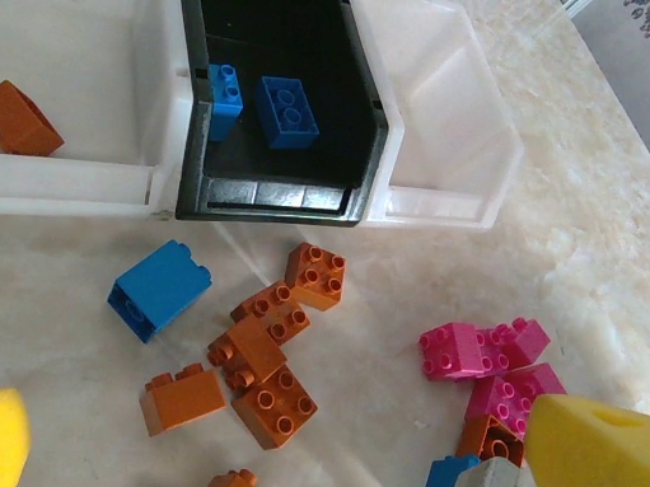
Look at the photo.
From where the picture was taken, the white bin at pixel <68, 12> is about 0.333 metres away.
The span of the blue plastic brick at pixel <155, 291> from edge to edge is 0.032 metres.
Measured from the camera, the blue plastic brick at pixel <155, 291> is 0.246 metres away.
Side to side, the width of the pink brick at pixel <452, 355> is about 0.035 metres.
